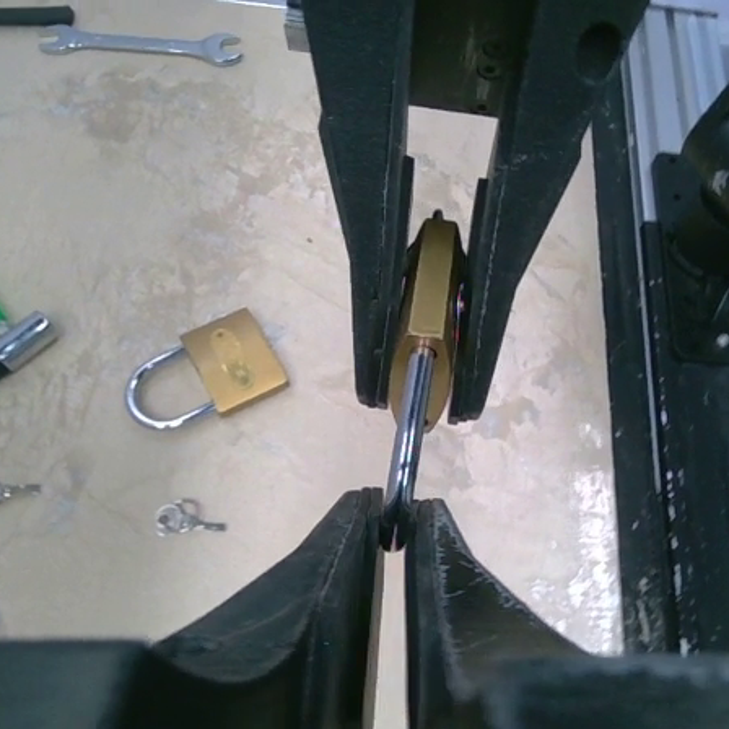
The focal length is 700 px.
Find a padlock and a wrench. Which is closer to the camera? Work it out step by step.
Padlock: at (226, 349), depth ≈ 47.5 cm
Wrench: at (74, 39), depth ≈ 60.4 cm
Compare the depths: 47.5 < 60.4
Closer: padlock
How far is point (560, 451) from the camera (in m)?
0.484
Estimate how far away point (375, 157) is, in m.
0.132
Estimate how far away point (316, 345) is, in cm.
50.1
